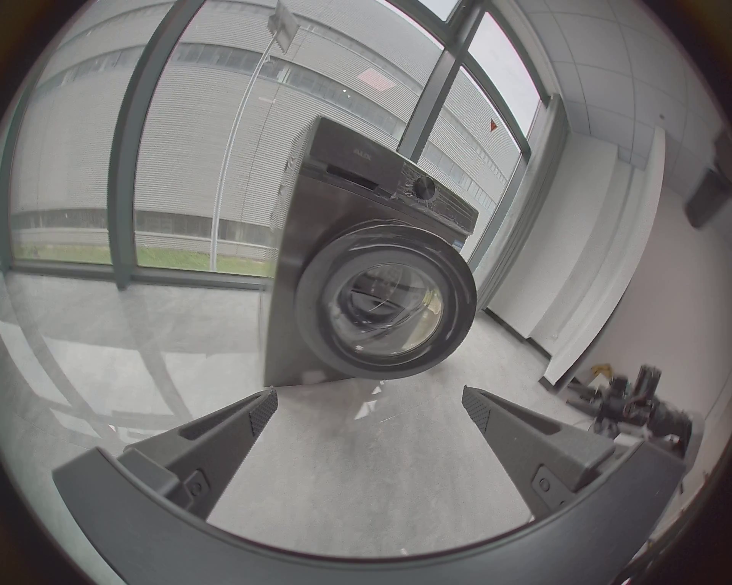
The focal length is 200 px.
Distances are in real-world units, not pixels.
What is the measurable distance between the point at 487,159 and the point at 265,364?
2132 mm

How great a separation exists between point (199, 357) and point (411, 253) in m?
0.856

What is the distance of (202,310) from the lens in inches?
32.04

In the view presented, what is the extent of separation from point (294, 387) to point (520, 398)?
1.517 metres

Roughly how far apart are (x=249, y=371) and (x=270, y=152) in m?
1.027

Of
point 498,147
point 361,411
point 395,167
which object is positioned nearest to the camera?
point 395,167

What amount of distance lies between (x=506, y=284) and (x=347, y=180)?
270.4 centimetres

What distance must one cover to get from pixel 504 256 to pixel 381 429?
215.4cm

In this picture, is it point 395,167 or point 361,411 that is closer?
point 395,167

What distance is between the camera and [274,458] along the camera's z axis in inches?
17.97

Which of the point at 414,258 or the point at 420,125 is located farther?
the point at 420,125

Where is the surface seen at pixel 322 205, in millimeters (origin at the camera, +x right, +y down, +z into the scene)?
(-89, -179, 385)

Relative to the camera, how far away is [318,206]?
384 millimetres

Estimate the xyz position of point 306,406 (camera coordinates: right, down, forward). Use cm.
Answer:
(-21.9, 42.8, 65.9)

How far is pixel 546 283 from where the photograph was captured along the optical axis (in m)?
1.917

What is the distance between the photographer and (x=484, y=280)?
1.940 metres

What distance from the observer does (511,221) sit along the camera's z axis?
1.680m

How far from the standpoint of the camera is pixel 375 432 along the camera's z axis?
0.658 m

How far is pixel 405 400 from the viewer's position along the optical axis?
84.6 centimetres

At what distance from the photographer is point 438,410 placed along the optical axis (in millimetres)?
842

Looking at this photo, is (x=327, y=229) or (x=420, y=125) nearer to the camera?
(x=327, y=229)

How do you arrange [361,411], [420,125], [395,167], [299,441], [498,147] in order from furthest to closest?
1. [498,147]
2. [420,125]
3. [361,411]
4. [299,441]
5. [395,167]

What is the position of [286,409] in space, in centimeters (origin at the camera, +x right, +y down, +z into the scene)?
(-28.1, 42.1, 61.8)
